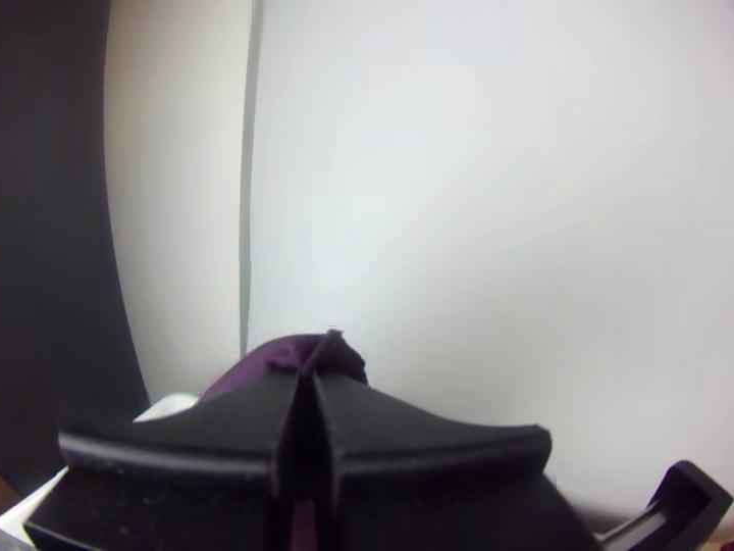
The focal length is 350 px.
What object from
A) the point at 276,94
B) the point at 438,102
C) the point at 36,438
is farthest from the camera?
the point at 36,438

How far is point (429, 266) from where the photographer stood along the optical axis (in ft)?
1.82

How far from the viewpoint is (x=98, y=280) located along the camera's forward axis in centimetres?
89.0

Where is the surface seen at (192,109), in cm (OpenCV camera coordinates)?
(-36.7, -37.0, 64.0)

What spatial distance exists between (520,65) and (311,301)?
550 millimetres

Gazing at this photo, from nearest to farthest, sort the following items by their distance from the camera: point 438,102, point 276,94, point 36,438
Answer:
point 438,102, point 276,94, point 36,438

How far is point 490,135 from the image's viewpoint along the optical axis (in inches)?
17.68

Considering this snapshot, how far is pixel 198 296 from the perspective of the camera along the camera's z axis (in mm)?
823

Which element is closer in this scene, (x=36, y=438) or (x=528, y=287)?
(x=528, y=287)

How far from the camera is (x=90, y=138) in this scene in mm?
723

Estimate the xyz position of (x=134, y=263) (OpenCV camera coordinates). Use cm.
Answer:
(-71.7, -4.0, 92.0)

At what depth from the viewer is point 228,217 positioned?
0.69m

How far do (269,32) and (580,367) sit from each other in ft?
2.57

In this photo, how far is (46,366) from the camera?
0.72 meters

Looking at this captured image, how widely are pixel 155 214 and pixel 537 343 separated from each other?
919mm

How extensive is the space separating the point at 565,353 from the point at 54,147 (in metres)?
1.26

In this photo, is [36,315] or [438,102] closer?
[438,102]

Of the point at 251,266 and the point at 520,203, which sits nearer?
the point at 520,203

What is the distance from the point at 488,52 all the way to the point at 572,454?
69.6 cm

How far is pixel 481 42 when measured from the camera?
15.83 inches

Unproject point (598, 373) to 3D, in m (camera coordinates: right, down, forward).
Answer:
(0.395, 0.156, 0.478)

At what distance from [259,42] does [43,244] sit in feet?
2.67

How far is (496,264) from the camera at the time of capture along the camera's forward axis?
19.95 inches
